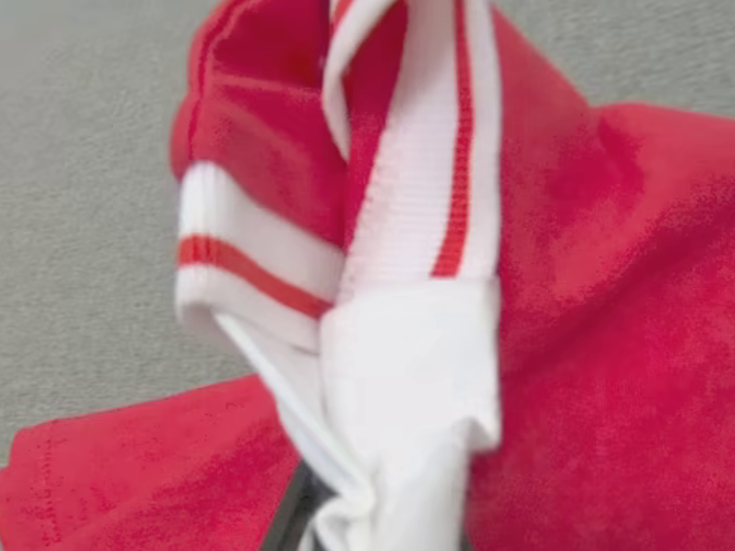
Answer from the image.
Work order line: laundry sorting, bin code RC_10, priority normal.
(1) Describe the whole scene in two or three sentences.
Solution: A close-up shows a red garment with white ribbed trim that has a red stripe, bunched up near the middle of the view. A white piece of material and part of a dark object are at the bottom centre. The background is a plain grey surface.
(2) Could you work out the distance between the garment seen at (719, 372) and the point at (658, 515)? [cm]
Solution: 3.6 cm
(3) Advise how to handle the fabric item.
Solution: Grip it gently and avoid snagging or stretching it.
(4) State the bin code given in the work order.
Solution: RC_10
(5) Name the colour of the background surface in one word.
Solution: Grey
